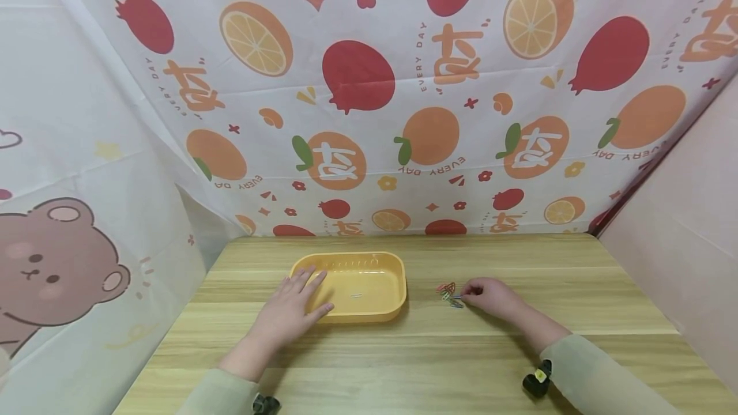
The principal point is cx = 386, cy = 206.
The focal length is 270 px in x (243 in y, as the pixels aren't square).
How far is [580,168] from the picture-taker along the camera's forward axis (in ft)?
2.000

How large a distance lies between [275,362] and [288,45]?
58.8 cm

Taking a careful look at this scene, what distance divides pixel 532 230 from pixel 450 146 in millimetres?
400

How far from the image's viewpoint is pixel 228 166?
573 millimetres

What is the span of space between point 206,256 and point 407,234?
1.757 ft

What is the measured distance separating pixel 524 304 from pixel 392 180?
0.367 m

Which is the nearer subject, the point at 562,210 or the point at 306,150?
the point at 306,150

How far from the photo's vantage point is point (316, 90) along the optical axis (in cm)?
45.3

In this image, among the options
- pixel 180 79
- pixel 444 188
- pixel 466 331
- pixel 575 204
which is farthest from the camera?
pixel 575 204

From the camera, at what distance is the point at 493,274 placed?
0.643 meters

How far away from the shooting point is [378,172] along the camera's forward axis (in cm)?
57.9

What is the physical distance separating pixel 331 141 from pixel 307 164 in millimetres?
79

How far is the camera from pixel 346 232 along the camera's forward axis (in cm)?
74.6

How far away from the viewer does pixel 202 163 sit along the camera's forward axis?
22.44 inches

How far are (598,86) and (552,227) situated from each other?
409 mm

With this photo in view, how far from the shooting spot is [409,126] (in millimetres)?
503

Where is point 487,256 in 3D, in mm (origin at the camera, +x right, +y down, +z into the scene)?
(258, 142, 695)

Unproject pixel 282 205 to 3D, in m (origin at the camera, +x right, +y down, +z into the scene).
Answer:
(-0.251, -0.004, 0.655)

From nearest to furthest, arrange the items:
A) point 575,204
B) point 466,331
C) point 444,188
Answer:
point 466,331 → point 444,188 → point 575,204

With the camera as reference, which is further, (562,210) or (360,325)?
(562,210)

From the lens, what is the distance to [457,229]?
29.23 inches

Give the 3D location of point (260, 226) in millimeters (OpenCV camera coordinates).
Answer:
(-337, 60, 730)

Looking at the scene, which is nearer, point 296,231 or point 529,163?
point 529,163
